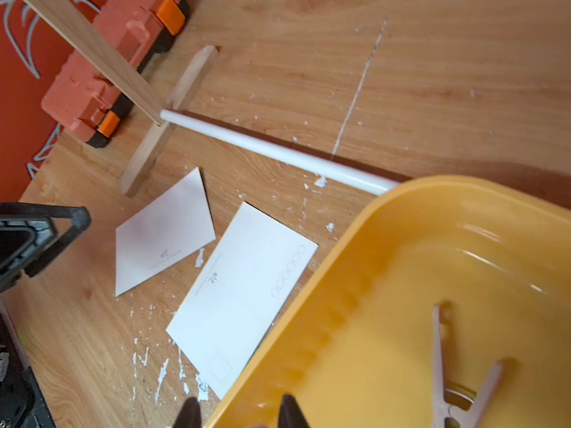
Operator: From where this photo was taken, how far away is the spot at (294, 310)? A rough figure will do.
Robot: 8 inches.
Operator: I need the depth offset of the spot at (3, 408) relative to the spot at (404, 373), please. A rough figure will do.
Robot: 5 inches.
Operator: How far back from the lens is the spot at (409, 309)? A rough figure will do.
Robot: 9 inches.
Operator: From the camera's viewpoint, is the spot at (477, 326) closer in than the spot at (101, 405)? Yes or no?
Robot: Yes.
Operator: Tell me the distance from the viewpoint to the spot at (11, 400). A rough figure will do.
Robot: 14 inches.
Operator: how far is it the spot at (3, 408) to the spot at (404, 373)
A rough figure will do.
Robot: 18 inches.
Operator: Distance between the spot at (477, 326) and the spot at (11, 400) please
A rough figure will do.
Robot: 20 inches.
